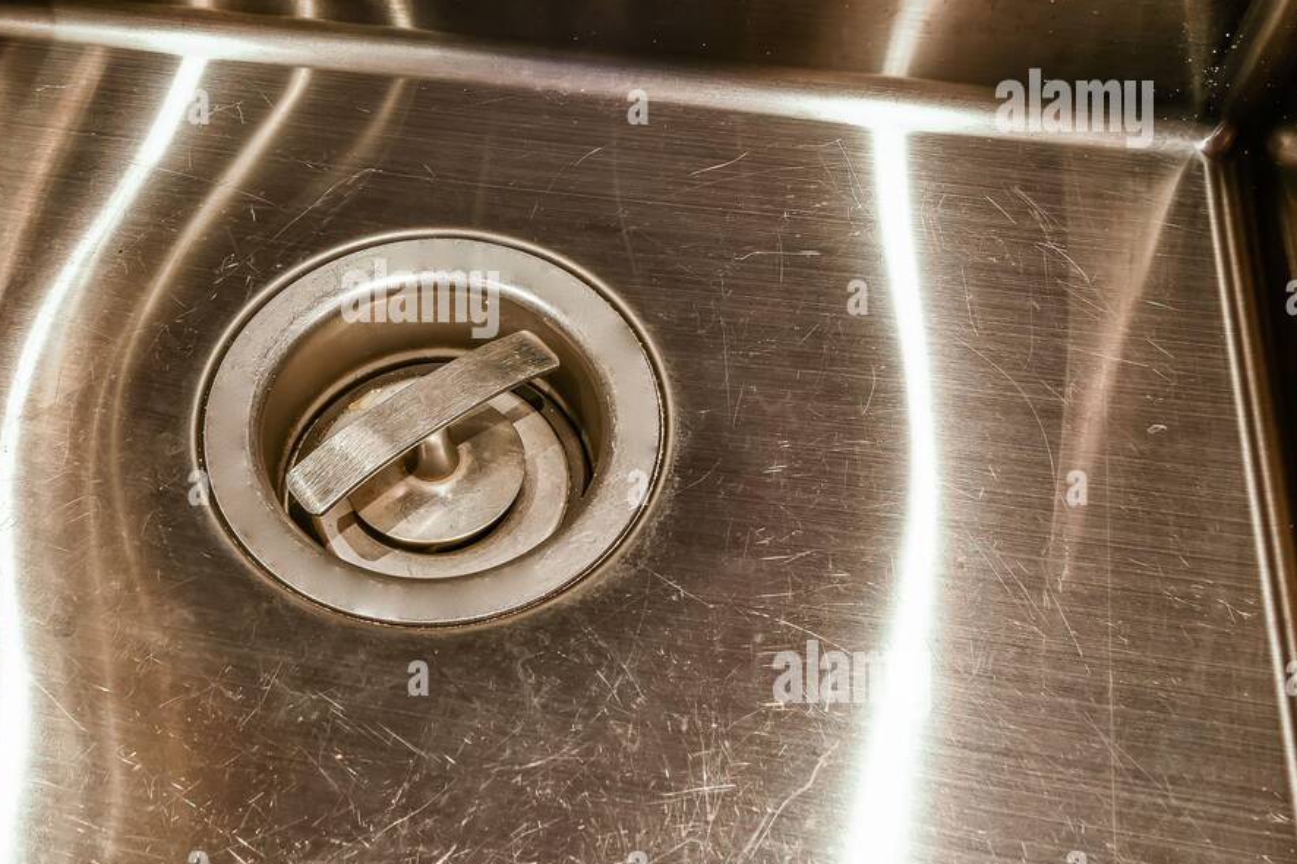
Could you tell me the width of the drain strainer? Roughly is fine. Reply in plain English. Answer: The real-world width of the drain strainer is close to 11 cm.
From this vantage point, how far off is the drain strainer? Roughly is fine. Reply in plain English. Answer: Relative to the camera, the drain strainer sits at a depth of 38 cm.
